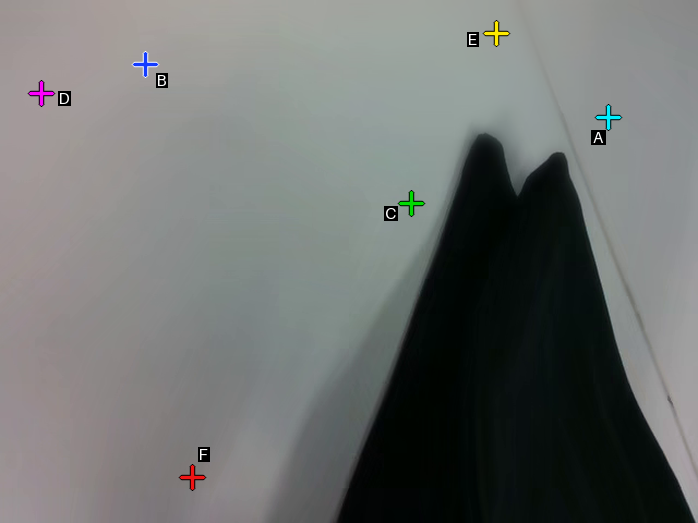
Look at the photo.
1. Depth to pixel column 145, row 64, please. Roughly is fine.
0.14 meters
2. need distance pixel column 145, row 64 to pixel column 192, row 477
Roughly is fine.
0.09 meters
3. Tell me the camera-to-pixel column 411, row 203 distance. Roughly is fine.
0.23 meters
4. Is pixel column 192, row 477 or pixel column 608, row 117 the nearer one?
pixel column 192, row 477
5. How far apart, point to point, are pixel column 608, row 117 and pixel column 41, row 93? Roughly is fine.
0.36 meters
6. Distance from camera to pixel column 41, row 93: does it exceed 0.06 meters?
yes
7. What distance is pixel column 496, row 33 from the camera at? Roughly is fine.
0.29 meters
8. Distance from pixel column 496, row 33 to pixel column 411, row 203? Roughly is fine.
0.11 meters
